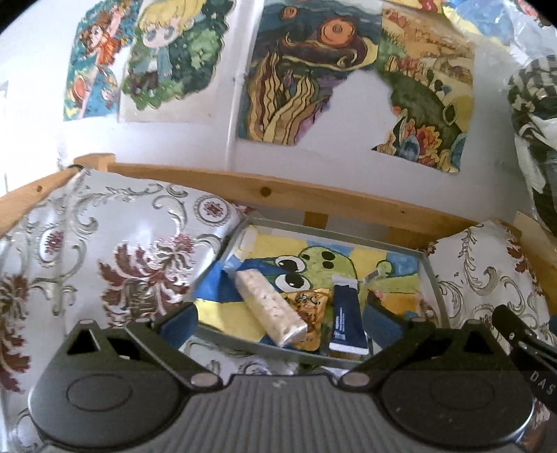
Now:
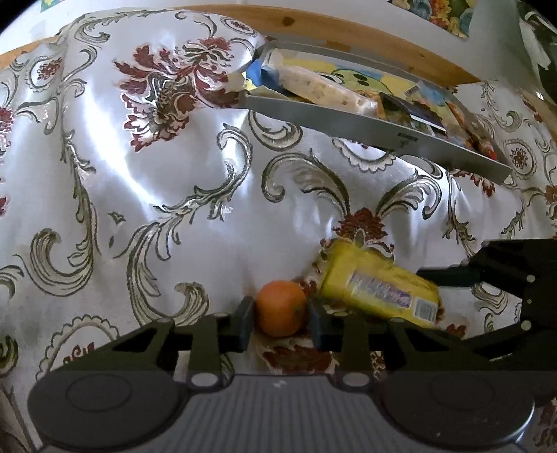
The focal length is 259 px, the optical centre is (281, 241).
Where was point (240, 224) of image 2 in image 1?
hidden
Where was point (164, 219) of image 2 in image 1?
hidden
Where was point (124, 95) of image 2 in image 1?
[105, 306]
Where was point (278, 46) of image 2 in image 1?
[254, 223]
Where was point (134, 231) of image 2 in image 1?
hidden
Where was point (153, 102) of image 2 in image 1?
[127, 310]
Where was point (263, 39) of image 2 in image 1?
[238, 218]
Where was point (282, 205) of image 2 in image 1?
hidden
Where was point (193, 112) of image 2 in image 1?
hidden
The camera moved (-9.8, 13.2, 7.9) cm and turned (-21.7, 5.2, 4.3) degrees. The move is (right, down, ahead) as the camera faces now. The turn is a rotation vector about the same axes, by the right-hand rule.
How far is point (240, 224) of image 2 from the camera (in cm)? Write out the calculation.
Match in image 1: hidden, so can't triangulate
Depth ≈ 20.1 cm
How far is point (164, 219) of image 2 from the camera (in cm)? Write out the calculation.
Match in image 1: hidden, so can't triangulate
Depth ≈ 18.0 cm
